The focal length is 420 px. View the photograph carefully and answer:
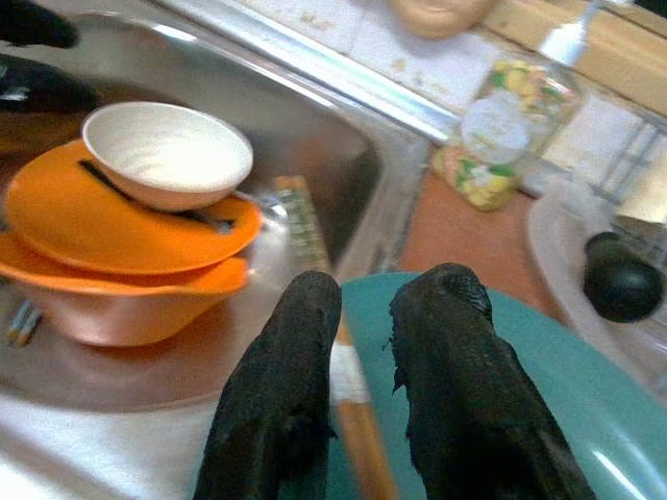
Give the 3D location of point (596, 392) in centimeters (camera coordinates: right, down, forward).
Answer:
(13.3, 7.3, 20.9)

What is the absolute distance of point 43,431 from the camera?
13.9 centimetres

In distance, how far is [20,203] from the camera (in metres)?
0.361

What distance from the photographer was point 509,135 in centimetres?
35.0

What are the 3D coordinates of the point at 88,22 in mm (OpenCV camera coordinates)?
(-238, -219, 406)

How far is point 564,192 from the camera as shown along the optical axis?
16.95 inches

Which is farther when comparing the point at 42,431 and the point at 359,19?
the point at 359,19

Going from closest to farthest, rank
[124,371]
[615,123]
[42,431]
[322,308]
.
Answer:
[322,308], [42,431], [124,371], [615,123]

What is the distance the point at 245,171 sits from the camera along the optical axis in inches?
16.94

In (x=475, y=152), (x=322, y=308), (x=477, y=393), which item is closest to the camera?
(x=477, y=393)

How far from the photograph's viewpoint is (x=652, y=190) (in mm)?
369

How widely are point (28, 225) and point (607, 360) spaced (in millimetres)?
424

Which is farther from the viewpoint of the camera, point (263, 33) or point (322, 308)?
point (263, 33)

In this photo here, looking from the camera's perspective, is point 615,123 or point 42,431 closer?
point 42,431

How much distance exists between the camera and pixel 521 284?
0.319 meters

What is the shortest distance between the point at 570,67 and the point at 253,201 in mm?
333

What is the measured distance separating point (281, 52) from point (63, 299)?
0.340 m

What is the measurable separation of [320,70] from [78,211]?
11.33 inches

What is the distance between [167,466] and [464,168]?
1.094ft

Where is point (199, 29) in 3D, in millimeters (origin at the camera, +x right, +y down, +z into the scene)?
(-147, -241, 462)

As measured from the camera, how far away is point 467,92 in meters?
0.466

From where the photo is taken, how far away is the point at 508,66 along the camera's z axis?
0.342 meters

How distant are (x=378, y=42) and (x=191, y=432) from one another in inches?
17.65
